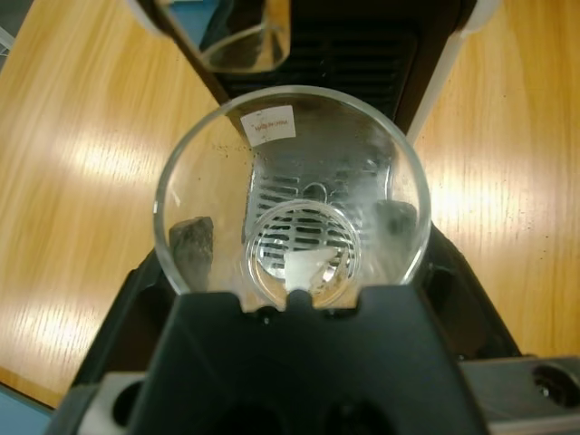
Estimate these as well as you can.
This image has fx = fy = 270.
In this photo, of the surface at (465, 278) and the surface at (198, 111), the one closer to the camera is the surface at (465, 278).
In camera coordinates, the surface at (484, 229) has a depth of 163 mm.
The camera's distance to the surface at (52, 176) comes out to 232 mm.
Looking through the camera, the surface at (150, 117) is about 224 mm away.
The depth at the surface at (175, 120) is 219 mm.
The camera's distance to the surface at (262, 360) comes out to 45 mm.
